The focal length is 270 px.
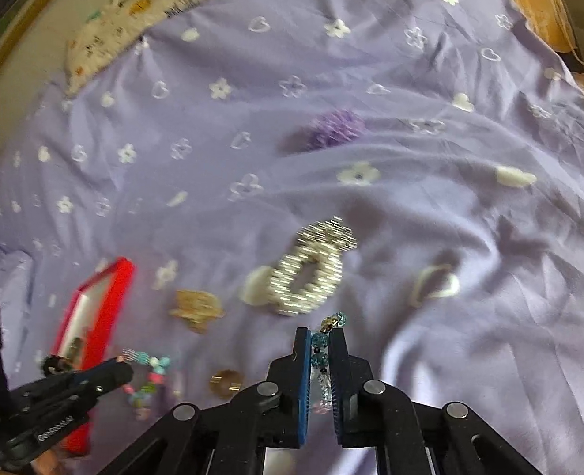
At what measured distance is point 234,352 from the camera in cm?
18.6

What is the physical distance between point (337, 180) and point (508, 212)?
0.16 meters

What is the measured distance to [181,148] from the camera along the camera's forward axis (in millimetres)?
495

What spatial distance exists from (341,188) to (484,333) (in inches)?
6.92

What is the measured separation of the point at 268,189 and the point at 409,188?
0.16m

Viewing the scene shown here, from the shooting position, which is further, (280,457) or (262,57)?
(262,57)

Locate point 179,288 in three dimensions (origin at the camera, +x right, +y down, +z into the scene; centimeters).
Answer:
(-12.0, 5.1, 26.9)

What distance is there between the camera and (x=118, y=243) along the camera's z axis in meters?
0.45

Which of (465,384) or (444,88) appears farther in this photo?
(444,88)

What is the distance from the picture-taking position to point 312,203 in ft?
0.84

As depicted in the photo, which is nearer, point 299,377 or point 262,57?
point 299,377

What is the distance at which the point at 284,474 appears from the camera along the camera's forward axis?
0.10m

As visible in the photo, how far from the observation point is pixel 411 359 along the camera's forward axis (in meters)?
0.12

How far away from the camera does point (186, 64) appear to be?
44.5cm

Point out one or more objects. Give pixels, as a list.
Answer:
- blue crystal bracelet [321,344]
- patterned pillow [134,20]

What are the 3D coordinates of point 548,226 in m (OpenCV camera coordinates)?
(0.186, -0.014, 0.132)

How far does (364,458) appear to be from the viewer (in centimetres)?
9.0

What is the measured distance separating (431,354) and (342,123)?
0.28m
